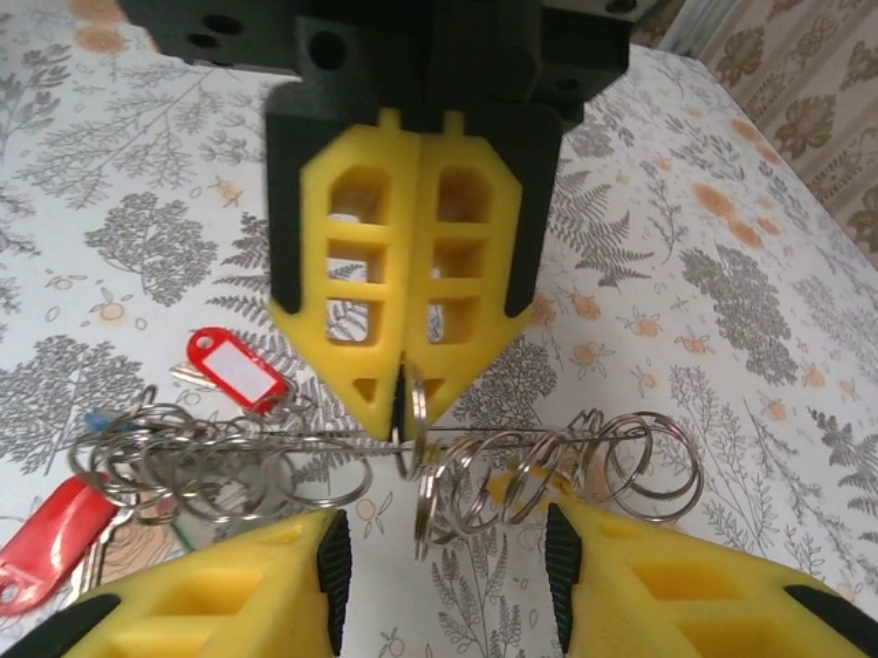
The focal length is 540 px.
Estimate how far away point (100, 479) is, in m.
0.189
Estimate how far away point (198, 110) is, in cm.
33.4
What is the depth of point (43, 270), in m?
0.240
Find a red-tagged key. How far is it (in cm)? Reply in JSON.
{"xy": [227, 362], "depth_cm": 24.0}
